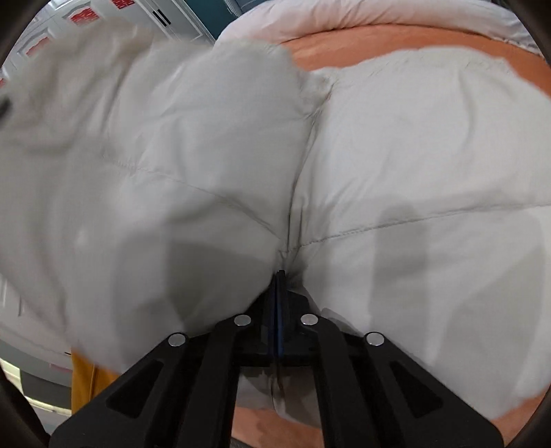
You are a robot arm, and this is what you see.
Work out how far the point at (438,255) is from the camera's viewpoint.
It's roughly 7 centimetres from the lens.
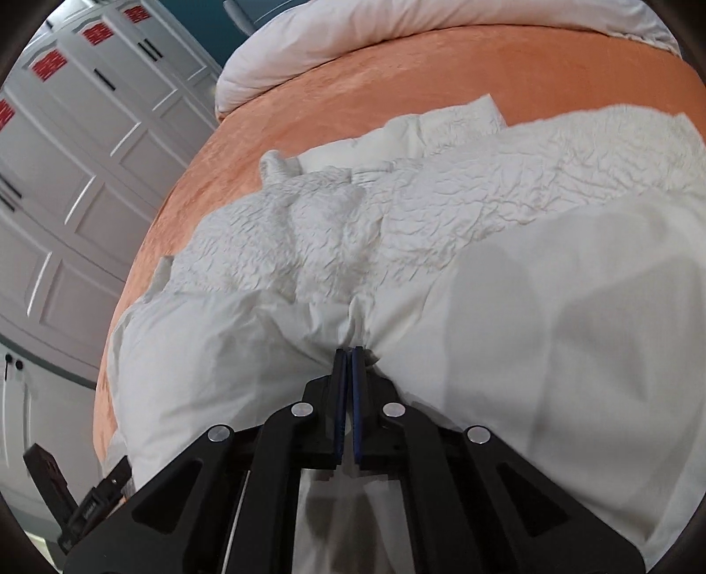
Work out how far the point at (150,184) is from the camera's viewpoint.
It's roughly 100 centimetres from the lens.
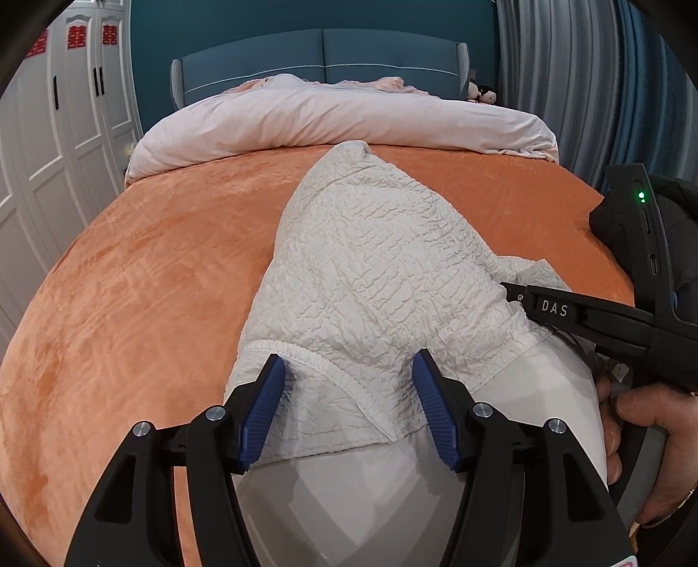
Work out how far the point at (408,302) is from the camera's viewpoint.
It's roughly 14 centimetres from the lens.
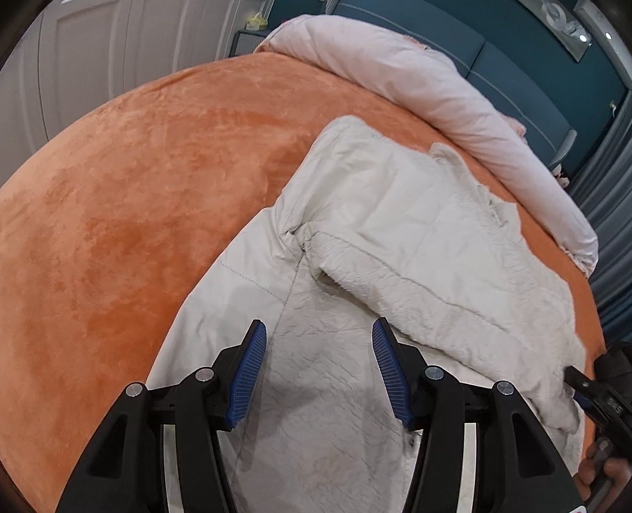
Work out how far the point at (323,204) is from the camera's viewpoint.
It's roughly 19 centimetres from the lens.
